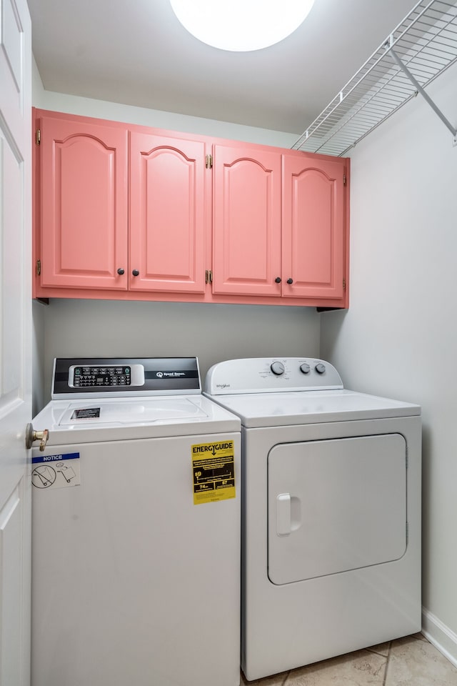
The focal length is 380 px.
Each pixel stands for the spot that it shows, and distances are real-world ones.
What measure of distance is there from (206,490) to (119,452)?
33 cm

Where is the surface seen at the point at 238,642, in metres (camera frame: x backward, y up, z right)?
(-1.38, -1.09, 0.04)

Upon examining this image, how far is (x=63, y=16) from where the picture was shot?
5.08ft

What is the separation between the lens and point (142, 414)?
149 centimetres

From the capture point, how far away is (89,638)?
1.22m

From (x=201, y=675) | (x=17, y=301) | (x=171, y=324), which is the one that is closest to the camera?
(x=17, y=301)

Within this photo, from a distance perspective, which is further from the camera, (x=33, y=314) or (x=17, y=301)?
(x=33, y=314)

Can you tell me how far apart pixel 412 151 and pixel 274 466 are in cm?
152

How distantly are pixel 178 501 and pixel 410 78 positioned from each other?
1702 mm

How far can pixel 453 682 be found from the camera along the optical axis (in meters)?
1.40

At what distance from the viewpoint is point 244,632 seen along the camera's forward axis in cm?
141

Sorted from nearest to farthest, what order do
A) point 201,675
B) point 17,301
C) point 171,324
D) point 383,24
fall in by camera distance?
point 17,301 → point 201,675 → point 383,24 → point 171,324

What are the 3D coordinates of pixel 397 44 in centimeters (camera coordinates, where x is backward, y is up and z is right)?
(-166, 131, 74)

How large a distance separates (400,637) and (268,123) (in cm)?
275

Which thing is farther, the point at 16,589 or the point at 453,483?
the point at 453,483

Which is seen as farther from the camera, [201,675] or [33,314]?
[33,314]

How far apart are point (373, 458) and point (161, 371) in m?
1.09

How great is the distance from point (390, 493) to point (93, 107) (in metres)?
2.45

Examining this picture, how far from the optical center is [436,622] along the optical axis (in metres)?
1.59

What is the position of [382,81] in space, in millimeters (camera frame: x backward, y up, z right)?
(-1855, 1280, 755)

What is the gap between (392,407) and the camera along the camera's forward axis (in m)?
1.59

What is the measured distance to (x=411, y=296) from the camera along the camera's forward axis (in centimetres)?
175

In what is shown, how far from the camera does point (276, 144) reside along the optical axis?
2.42 meters
